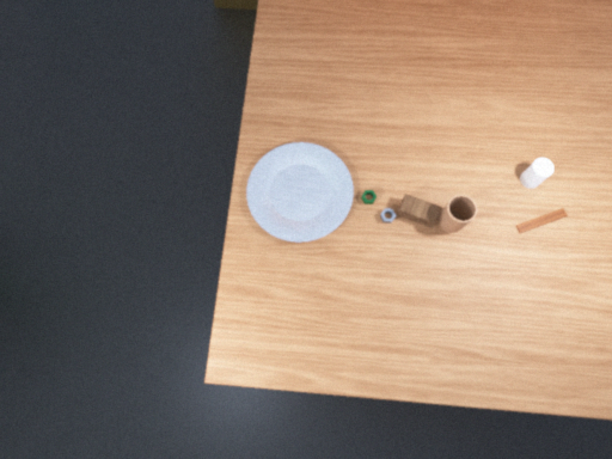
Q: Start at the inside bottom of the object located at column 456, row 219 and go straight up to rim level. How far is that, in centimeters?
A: About 8.6 centimeters
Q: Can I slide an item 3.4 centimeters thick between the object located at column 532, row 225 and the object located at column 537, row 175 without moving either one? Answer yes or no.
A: Yes
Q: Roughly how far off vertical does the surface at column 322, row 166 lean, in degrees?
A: About 77 deg
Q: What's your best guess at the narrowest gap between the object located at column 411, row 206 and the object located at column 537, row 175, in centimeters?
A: About 22.6 centimeters
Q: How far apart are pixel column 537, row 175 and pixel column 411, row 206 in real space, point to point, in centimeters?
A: About 29.8 centimeters
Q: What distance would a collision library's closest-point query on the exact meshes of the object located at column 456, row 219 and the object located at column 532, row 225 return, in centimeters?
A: About 12.4 centimeters
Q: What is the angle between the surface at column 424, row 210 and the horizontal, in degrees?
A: About 1 deg
